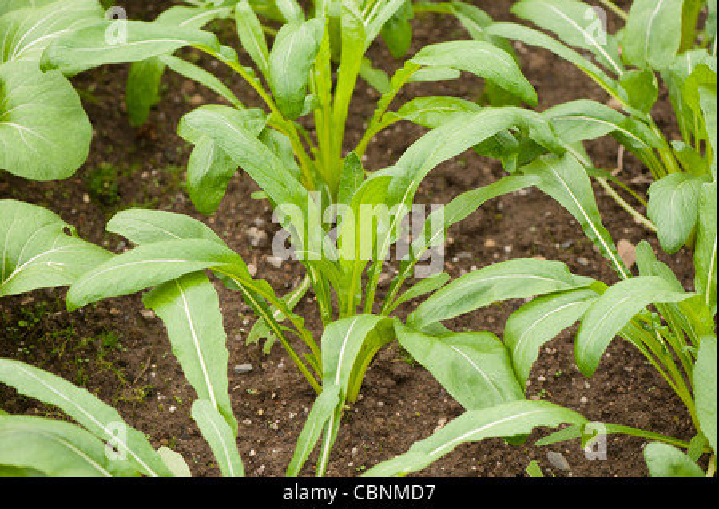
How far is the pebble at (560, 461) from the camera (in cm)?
185.0
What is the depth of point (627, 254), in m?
2.291
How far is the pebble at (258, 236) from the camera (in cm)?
229.5
